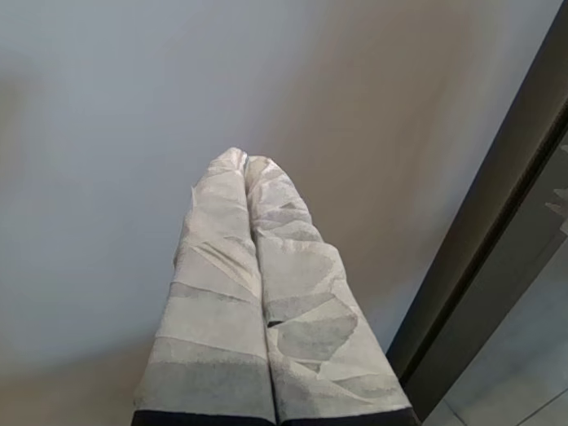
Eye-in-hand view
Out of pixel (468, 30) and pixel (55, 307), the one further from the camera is pixel (468, 30).
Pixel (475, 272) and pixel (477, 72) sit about 12.1 inches from each other.
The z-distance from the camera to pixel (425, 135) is 17.0 inches.
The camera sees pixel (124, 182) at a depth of 10.7 inches.
